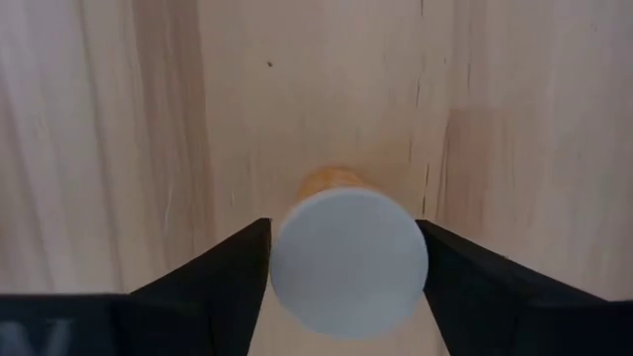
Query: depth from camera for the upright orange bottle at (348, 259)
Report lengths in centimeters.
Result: 8.7
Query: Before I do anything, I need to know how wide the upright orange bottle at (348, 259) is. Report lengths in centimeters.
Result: 4.4
